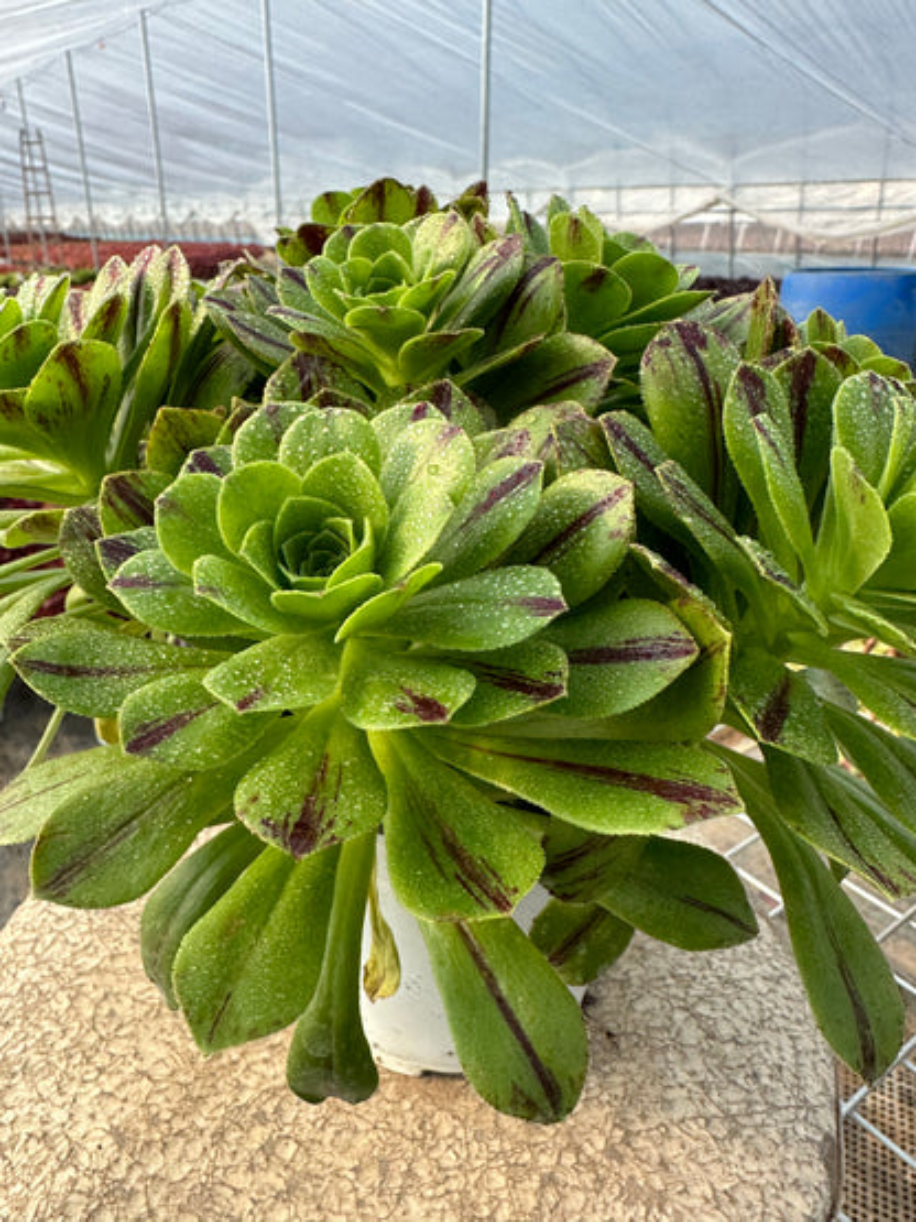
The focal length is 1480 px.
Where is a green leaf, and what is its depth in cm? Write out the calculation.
Location: (829, 943)
Edge pixels: (740, 758), (886, 1068)
Span in pixels = √((886 − 740)² + (1068 − 758)²) = 343 px
Physical span ≈ 11.8 cm
Depth = focal length × physical span / span in pixels = 1480 × 11.8 / 343 = 50.9 cm
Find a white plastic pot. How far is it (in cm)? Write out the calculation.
Location: (417, 996)
Edge pixels: (382, 837), (397, 1071)
Span in pixels = √((397 − 382)² + (1071 − 837)²) = 234 px
Physical span ≈ 9.9 cm
Depth = focal length × physical span / span in pixels = 1480 × 9.9 / 234 = 62.6 cm
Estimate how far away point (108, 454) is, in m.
0.611
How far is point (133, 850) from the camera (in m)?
0.484
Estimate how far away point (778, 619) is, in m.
0.509
